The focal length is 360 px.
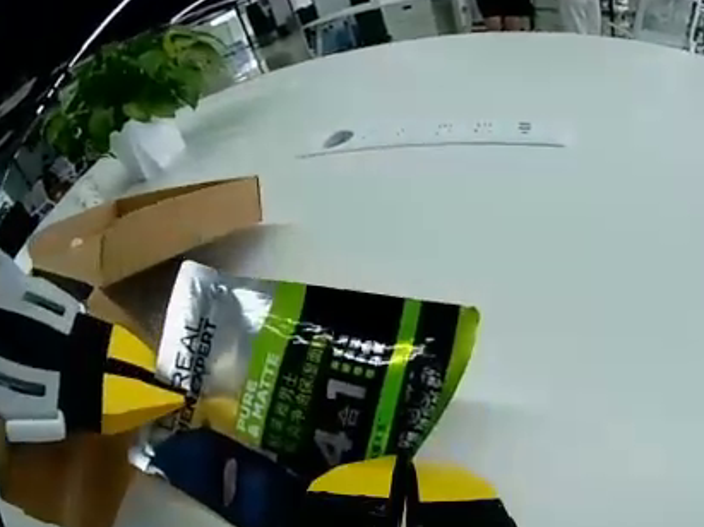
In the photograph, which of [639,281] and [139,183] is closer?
[639,281]

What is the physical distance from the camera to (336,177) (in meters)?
0.353

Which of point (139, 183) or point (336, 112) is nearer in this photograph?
point (336, 112)

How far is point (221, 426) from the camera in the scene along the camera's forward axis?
0.499 feet

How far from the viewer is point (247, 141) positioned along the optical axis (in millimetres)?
551

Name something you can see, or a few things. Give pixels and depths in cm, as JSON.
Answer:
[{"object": "long flat white strip", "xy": [432, 134], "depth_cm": 35.8}, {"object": "wide white table", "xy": [663, 293], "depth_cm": 15.1}, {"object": "open cardboard shoe box", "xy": [141, 235], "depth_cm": 19.9}]

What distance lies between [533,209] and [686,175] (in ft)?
0.528

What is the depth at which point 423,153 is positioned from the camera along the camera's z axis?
13.24 inches

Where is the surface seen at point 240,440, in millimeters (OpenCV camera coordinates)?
(-53, 79, 146)

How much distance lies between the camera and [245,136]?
575mm

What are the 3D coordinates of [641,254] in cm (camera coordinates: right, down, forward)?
(18.0, -1.0, 17.5)

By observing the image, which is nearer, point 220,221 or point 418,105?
point 220,221

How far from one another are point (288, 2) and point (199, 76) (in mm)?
5722

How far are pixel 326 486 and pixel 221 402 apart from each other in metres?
0.092

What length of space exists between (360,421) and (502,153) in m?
0.269

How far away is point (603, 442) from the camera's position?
11.6 centimetres

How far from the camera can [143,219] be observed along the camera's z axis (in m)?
0.198

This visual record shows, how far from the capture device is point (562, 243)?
203 mm
